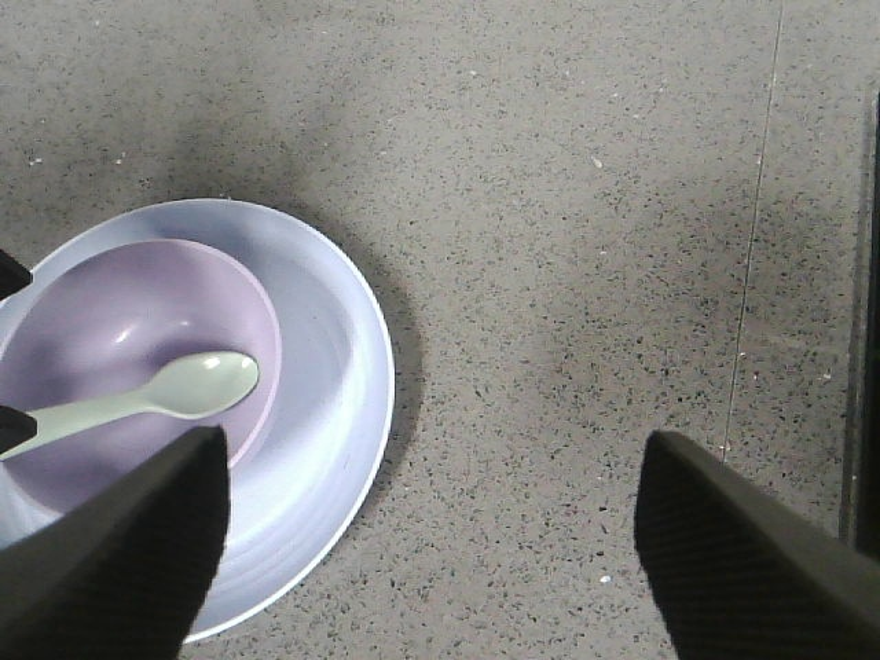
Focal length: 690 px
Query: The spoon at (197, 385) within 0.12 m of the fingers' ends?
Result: No
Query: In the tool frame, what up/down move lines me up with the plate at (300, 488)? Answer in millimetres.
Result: The up/down move of the end effector in its own frame that lines it up with the plate at (300, 488) is 130 mm down.
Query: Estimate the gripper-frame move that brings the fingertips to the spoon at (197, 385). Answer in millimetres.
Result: Shift 118 mm left, 89 mm down and 202 mm forward.
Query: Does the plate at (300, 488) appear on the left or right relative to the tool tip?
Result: Looks like left.
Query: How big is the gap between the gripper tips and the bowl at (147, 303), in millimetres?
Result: Close to 282 mm.
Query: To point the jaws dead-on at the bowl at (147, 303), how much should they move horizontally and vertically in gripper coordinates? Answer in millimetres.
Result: The in-plane displacement from the gripper axis to the bowl at (147, 303) amounts to 149 mm left and 57 mm down.
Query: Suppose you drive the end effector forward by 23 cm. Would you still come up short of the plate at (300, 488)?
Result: No
